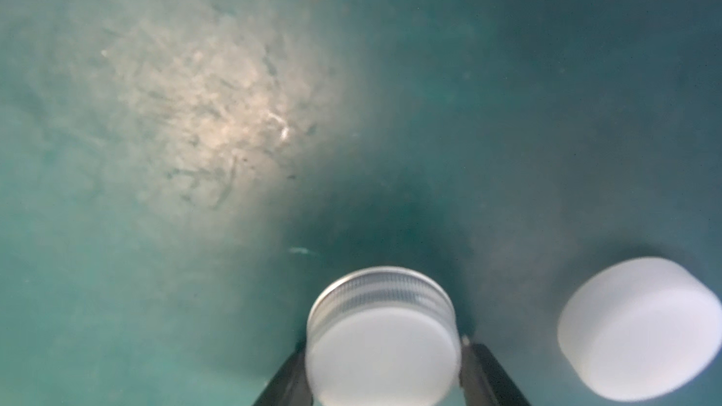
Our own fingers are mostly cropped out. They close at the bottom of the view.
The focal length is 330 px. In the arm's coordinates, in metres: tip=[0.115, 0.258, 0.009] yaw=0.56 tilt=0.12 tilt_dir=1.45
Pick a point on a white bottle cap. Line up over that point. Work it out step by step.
White bottle cap: at (381, 349)
Spot straight below the gripper: (383, 370)
Offset right in the image ≈ -0.001 m
Offset up in the image ≈ 0.019 m
Image right, in the arm's axes = (cos(yaw), sin(yaw)) = (cos(0.56), sin(0.56)) = (0.847, 0.531)
Image up, in the arm's axes = (-sin(yaw), cos(yaw)) = (-0.531, 0.847)
Move = offset right × image right + offset up × image up = -0.001 × (0.847, 0.531) + 0.019 × (-0.531, 0.847) = (-0.011, 0.016) m
New position = tip + move = (0.115, 0.258) + (-0.011, 0.016) = (0.104, 0.274) m
Length of the move = √((-0.011)² + 0.016²) = 0.019 m
Lined up to begin with (within 0.02 m)? 0.019 < 0.02, so yes
